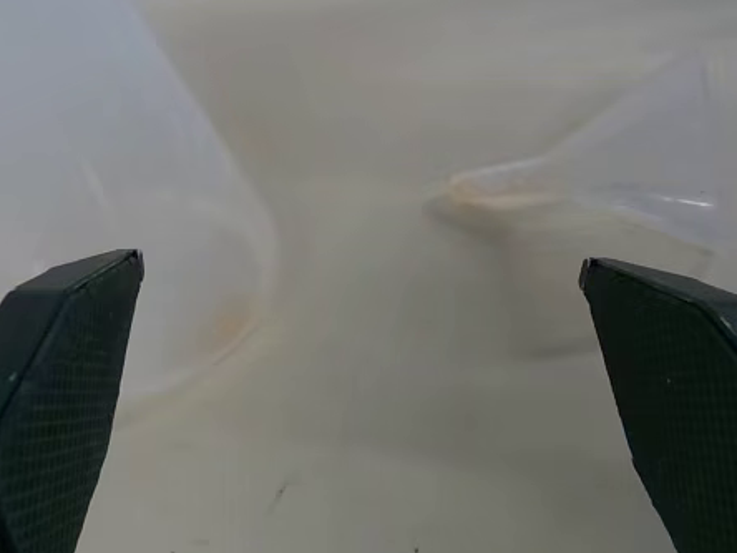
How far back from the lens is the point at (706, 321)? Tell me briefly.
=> Approximately 72 mm.
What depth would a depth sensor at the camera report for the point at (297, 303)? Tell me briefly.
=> Roughly 167 mm from the viewpoint.
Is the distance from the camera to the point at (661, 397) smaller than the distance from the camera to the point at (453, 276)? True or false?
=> true
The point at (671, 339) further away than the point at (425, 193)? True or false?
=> false
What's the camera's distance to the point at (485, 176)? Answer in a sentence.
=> The camera is 187 mm from the point at (485, 176).
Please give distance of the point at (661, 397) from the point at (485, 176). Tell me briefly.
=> Best guess: 111 mm.
